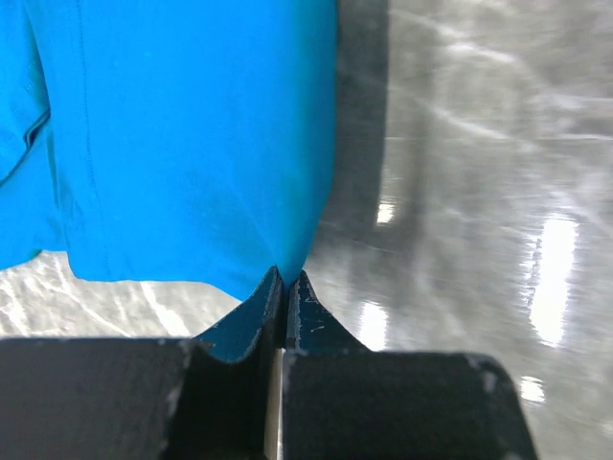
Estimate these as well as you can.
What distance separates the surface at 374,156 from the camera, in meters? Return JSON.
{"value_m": 0.176}
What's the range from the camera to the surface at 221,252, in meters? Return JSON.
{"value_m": 0.201}
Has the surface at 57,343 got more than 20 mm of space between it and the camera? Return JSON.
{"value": true}
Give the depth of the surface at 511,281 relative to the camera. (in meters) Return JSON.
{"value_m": 0.161}
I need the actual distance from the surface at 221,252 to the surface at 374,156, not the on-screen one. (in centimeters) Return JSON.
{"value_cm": 9.3}
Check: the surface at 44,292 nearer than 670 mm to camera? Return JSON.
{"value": true}
